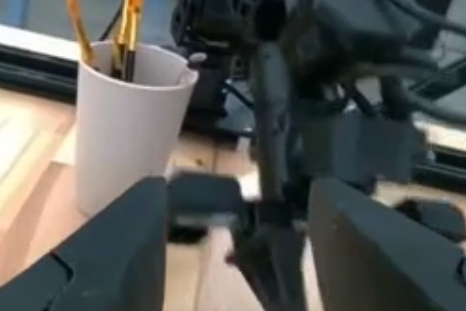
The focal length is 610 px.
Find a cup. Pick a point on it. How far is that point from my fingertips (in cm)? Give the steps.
Where the fingertips would meet: pixel (242, 210), depth ≈ 11.0 cm
Cup: pixel (129, 114), depth ≈ 40.9 cm
Ahead = object depth - fingertip depth = 40.9 - 11.0 = 29.9 cm
Right of the fingertips ≈ -4.8 cm
Down from the fingertips ≈ -1.2 cm
Total distance = √(ahead² + right² + down²) = √(29.9² + (-4.8)² + (-1.2)²) = 30.3 cm
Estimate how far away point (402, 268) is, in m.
0.071
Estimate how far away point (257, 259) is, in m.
0.338
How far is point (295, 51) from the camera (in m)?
0.331
